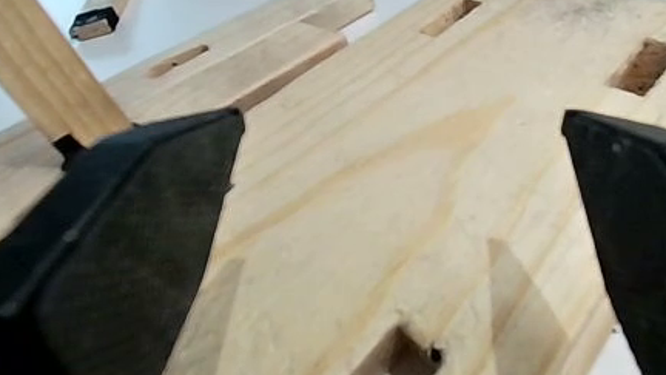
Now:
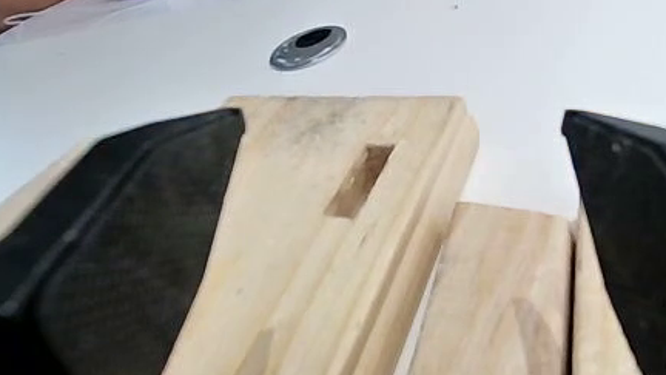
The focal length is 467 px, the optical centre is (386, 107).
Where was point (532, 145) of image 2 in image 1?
out of view
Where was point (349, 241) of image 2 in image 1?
[640, 112]
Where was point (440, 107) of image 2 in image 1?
out of view
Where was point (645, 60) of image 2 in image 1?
out of view
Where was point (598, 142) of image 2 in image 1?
on the gripper
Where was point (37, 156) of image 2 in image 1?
out of view
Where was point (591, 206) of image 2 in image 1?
on the gripper
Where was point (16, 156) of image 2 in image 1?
out of view
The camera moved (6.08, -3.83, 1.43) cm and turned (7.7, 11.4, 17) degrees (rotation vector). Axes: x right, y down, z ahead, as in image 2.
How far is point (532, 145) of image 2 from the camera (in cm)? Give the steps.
Same point in image 1: out of view, so can't triangulate
Estimated depth ≈ 18.8 cm
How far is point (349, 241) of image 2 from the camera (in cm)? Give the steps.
Same point in image 1: (640, 112)
Lens distortion: small
Without the rotation = (640, 112) rotated by (-7.7, -11.4, -17) degrees = (531, 116)
Shift in x = 531 − 349 = 182 px
Pixels from centre = 531 − 386 = 145 px
Depth = (focal length × move right − pixels from centre × move ahead) ÷ shift = (467 × 6.08 − 145 × 1.43) ÷ 182 = (2839.36 − 207.35) ÷ 182 = 2632.01 ÷ 182 = 14.5 cm
